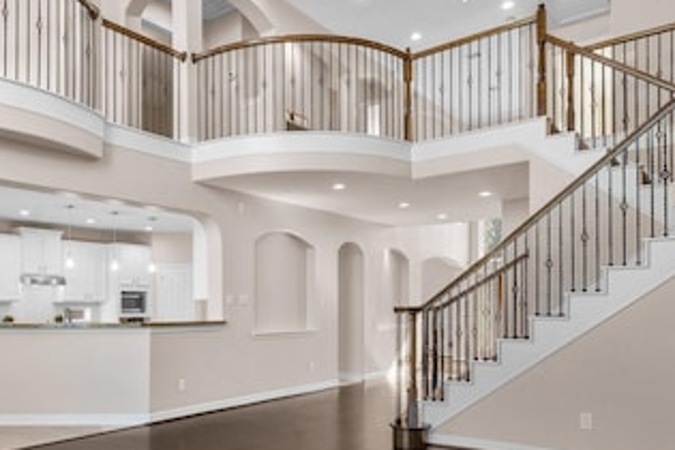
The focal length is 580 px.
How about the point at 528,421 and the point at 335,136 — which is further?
the point at 335,136

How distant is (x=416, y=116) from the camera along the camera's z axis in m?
11.6

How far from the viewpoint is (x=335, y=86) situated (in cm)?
1043

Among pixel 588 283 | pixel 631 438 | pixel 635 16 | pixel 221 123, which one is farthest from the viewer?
pixel 635 16

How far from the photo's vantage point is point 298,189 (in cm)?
758

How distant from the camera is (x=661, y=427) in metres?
4.67

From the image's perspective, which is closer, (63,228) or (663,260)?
(663,260)

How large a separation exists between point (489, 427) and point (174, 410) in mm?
3304

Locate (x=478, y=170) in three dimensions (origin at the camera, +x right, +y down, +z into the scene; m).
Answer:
(1.44, -0.54, 6.84)

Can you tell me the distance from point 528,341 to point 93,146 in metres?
4.23

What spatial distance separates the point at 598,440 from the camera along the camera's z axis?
4825 mm

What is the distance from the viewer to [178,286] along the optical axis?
1118 cm

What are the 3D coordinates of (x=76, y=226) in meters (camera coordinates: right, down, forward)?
(-4.73, -0.01, 9.80)

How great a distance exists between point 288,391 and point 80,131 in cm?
472

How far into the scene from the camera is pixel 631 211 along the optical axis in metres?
5.95

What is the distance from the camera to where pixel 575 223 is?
615 centimetres

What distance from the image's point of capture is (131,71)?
24.7 ft

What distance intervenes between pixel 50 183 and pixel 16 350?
6.07 ft

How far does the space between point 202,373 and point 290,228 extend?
269 cm

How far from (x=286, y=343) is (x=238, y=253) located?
1.60 m

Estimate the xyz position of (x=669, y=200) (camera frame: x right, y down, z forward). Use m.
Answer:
(2.74, -0.15, 5.70)

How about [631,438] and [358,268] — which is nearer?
[631,438]

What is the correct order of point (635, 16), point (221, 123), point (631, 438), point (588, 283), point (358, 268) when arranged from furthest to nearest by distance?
point (358, 268) > point (635, 16) > point (221, 123) > point (588, 283) > point (631, 438)
